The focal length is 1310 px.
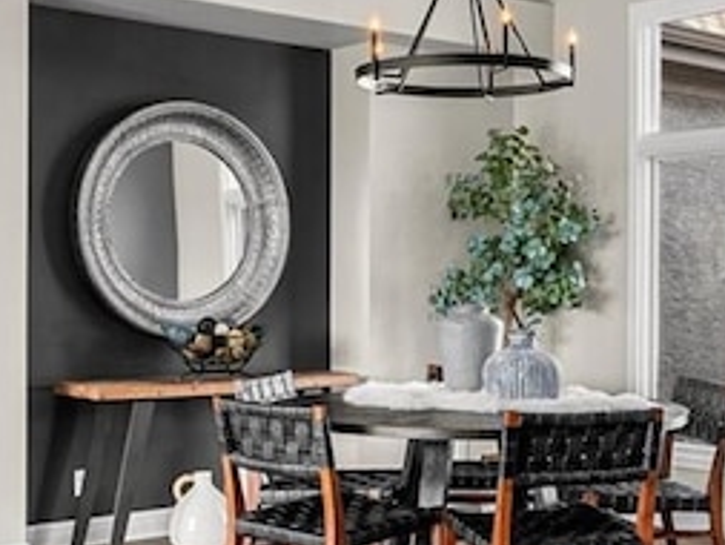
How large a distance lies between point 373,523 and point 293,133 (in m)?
3.12

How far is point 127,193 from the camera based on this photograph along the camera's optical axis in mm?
6215

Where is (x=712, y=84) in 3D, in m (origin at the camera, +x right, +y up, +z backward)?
(1.68, 0.90, -6.23)

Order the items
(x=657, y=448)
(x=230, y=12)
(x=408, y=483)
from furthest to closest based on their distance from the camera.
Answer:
(x=230, y=12), (x=408, y=483), (x=657, y=448)

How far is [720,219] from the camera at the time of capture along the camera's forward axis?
20.3 feet

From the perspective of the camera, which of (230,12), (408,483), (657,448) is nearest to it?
(657,448)

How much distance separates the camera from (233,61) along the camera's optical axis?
6.62 m

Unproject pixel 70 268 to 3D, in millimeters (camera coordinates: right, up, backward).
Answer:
(-1331, 20, -6088)

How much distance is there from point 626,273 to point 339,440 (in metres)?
1.68

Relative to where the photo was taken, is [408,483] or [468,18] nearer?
[408,483]

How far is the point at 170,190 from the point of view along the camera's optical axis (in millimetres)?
6350

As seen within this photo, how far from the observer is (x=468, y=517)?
4160 millimetres

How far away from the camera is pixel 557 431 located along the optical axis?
3.81m

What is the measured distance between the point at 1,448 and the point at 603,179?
319cm

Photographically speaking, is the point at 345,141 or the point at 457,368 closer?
the point at 457,368

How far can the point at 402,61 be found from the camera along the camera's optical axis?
4452mm

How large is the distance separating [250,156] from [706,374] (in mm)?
2478

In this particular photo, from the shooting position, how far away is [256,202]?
6594 millimetres

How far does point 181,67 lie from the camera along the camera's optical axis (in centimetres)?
644

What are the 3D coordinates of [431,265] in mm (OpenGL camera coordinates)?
(366, 38, -6920)

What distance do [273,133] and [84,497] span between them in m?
2.10

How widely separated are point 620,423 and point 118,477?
8.93 ft

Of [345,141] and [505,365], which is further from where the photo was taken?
[345,141]
